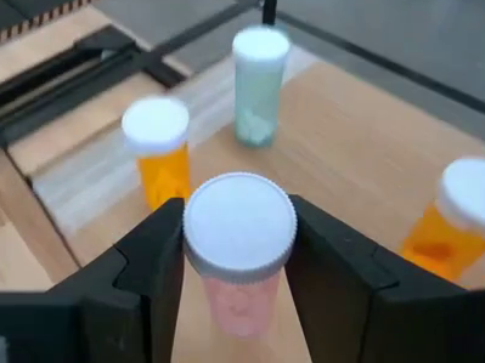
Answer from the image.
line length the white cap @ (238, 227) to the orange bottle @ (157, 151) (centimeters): 6.8
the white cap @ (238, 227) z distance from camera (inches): 3.5
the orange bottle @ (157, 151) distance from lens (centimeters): 15.1
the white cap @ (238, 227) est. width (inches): 1.0
